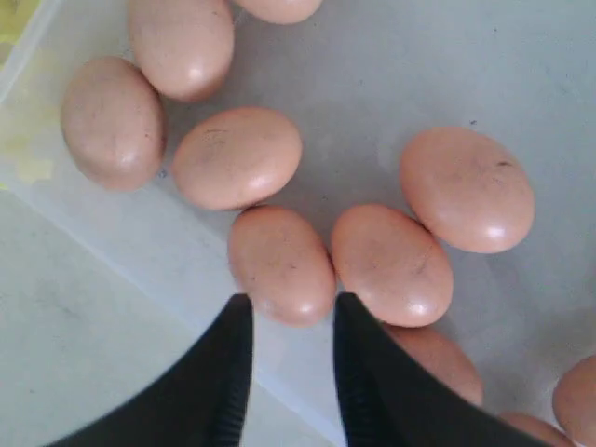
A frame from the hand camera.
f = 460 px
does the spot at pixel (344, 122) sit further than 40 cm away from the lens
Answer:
no
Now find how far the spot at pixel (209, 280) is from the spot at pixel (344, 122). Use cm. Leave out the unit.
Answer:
10.5
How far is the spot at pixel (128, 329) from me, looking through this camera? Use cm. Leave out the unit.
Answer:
24.7
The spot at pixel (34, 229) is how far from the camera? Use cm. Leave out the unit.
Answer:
24.5
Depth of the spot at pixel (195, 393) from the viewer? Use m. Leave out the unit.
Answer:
0.074
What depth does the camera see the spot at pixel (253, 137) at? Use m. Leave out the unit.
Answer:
0.184
